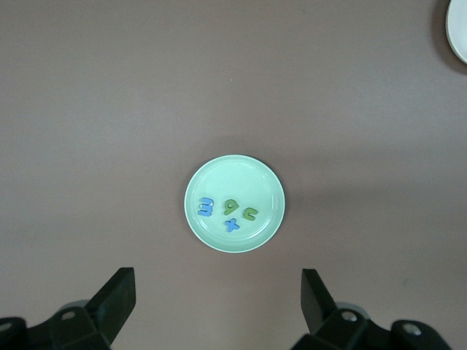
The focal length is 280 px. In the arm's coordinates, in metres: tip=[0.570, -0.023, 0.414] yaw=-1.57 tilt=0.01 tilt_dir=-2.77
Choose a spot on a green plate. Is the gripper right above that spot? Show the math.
Green plate: pixel (234, 196)
Where the gripper would land: (229, 187)
Gap right in the image: about 0.009 m
Gap up in the image: about -0.018 m
Image right, in the arm's axes = (cos(yaw), sin(yaw)) = (cos(-1.57), sin(-1.57)) = (0.001, -1.000)
Image up, in the arm's axes = (-sin(yaw), cos(yaw)) = (1.000, 0.001)
Move = gap right * image right + gap up * image up = 0.009 * (0.001, -1.000) + (-0.018) * (1.000, 0.001) = (-0.018, -0.009) m
Target = tip + move = (0.570, -0.023) + (-0.018, -0.009) = (0.552, -0.032) m
Distance to move = sqrt((-0.018)^2 + (-0.009)^2) = 0.02012 m
Lined up (within 0.02 m)? 0.02012 >= 0.02, so no
